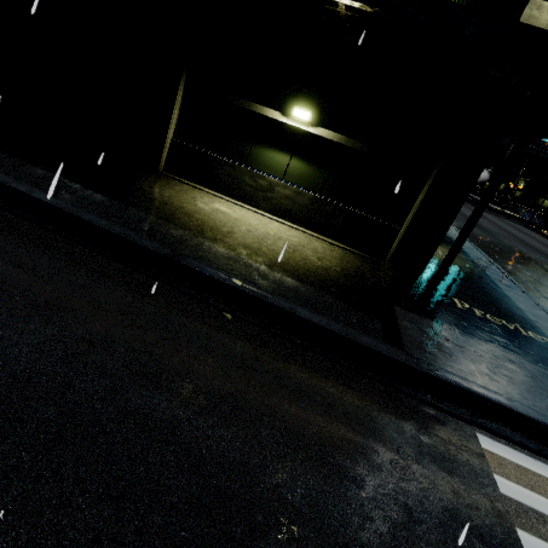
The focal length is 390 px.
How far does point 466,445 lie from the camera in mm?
5293

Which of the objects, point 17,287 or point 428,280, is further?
point 428,280

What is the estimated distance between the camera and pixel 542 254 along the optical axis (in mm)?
28411

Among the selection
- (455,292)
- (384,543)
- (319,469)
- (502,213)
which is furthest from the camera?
(502,213)

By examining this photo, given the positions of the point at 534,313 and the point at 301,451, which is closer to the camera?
the point at 301,451

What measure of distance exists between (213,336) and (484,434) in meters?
3.91

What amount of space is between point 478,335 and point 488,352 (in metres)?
0.68

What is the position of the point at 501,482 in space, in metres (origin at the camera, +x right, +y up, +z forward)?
(2.60, -2.42, 4.93)

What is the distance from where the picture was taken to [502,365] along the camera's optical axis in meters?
7.40

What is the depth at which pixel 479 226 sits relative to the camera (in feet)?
101

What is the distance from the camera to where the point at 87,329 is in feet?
14.2

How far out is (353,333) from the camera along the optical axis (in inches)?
246

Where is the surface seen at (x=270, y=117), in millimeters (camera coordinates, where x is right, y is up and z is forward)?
(-163, 4266, 10476)

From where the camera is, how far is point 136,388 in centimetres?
387

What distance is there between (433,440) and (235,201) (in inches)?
318

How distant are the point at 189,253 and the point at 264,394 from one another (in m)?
4.03

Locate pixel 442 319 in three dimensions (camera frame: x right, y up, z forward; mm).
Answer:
(3355, -918, 8385)

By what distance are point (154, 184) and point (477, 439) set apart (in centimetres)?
873

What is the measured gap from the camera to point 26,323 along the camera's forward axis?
158 inches

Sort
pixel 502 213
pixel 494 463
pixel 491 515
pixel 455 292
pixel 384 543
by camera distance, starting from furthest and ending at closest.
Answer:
pixel 502 213 > pixel 455 292 > pixel 494 463 > pixel 491 515 > pixel 384 543

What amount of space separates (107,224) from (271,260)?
3640 millimetres

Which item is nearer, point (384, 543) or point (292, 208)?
point (384, 543)

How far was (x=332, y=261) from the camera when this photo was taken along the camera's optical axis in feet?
32.0
